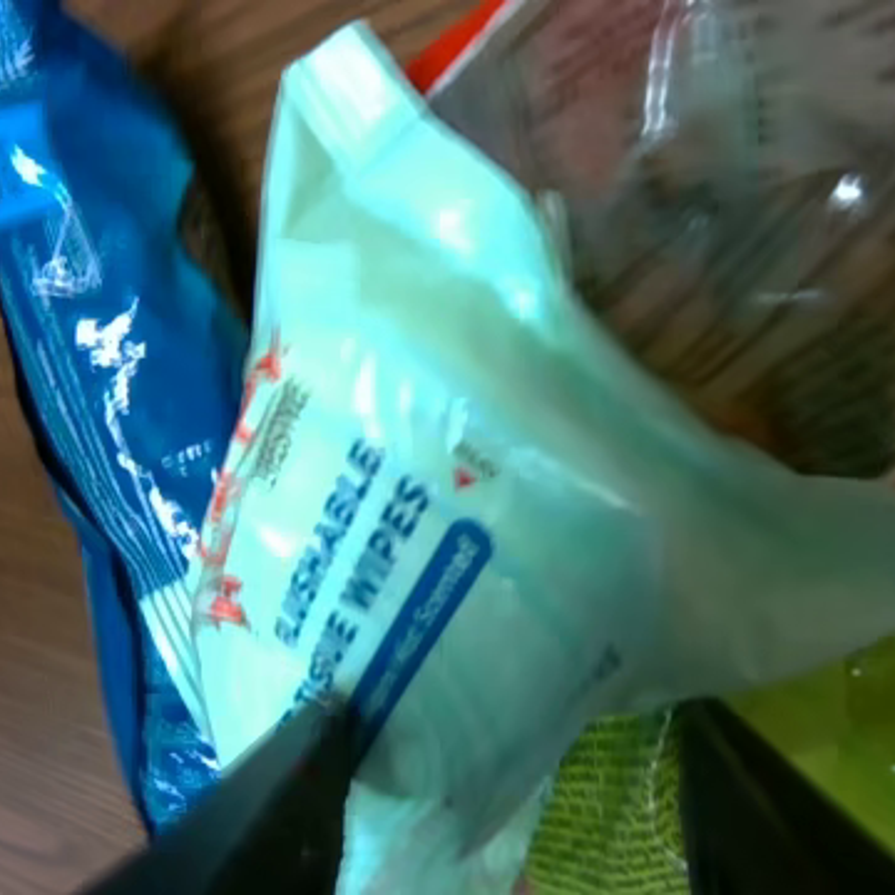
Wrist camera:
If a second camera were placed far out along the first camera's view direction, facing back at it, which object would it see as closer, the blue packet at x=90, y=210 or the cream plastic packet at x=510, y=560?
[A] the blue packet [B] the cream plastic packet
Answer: [A]
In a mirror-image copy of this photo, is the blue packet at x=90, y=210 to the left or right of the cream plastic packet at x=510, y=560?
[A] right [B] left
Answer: [A]
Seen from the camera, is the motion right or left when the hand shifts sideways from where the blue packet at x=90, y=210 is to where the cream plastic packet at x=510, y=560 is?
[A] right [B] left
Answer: [A]
